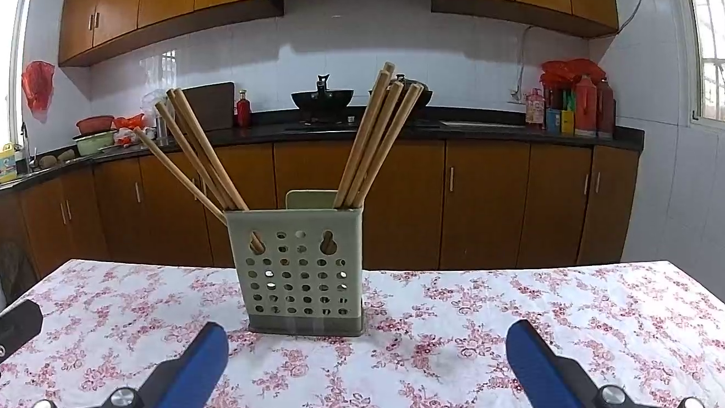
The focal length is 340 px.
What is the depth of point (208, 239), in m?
1.591
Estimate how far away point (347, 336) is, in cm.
35.8
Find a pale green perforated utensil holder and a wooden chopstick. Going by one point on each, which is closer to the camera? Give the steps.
Pale green perforated utensil holder: pixel (297, 289), depth ≈ 33.8 cm
Wooden chopstick: pixel (386, 72), depth ≈ 22.0 cm
Compare the depths: 22.0 < 33.8
Closer: wooden chopstick
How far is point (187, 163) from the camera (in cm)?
144.7
